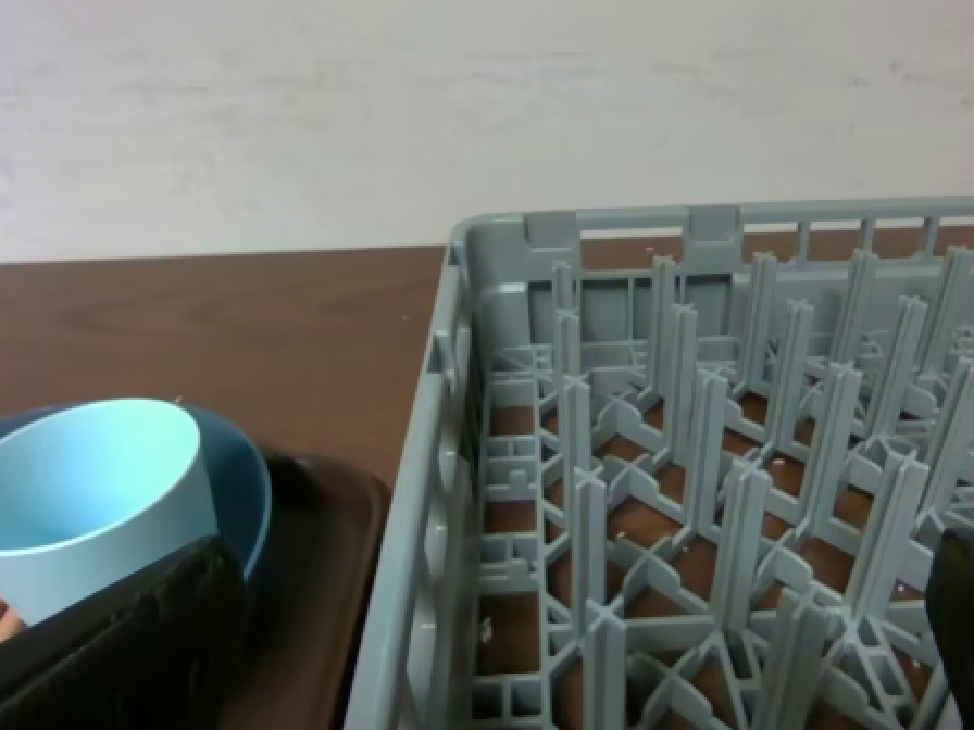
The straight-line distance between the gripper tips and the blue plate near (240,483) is 250 millimetres.
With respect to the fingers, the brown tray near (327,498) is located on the left.
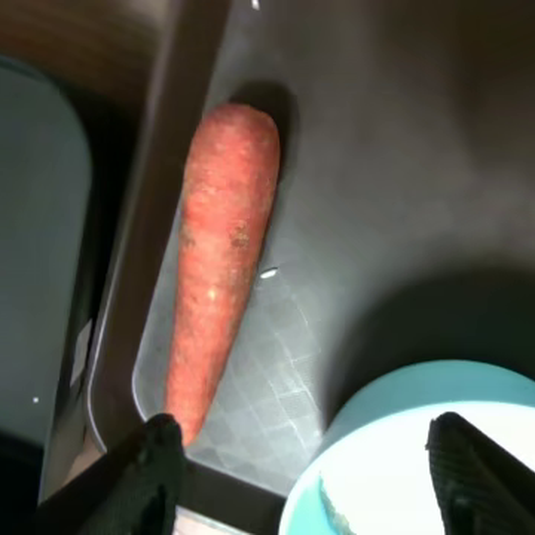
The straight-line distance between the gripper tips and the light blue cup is 72 millimetres.
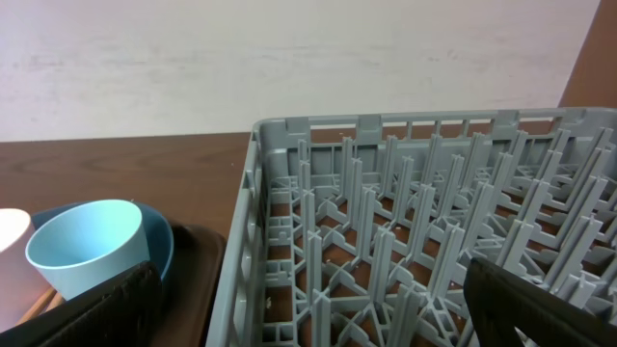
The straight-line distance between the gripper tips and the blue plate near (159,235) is 251 millimetres.
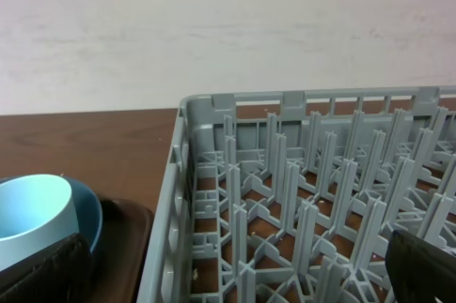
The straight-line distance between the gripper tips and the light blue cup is 257 millimetres.
